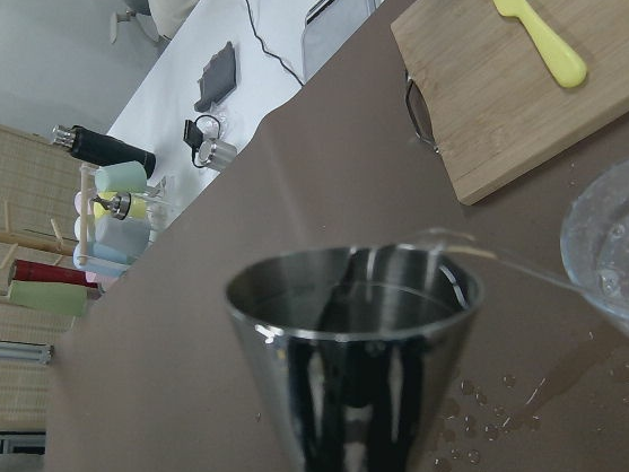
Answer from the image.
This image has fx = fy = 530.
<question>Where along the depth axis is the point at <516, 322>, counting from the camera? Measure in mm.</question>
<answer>413 millimeters, roughly.</answer>
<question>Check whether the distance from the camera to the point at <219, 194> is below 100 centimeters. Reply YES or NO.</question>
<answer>YES</answer>
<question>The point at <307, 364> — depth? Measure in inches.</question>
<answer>I'd estimate 6.0 inches.</answer>
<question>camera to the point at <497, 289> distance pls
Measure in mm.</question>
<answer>431 millimeters from the camera.</answer>
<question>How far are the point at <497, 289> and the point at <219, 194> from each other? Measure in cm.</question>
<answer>48.4 centimeters</answer>
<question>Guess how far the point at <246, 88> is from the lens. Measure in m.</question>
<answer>Close to 1.024 meters.</answer>
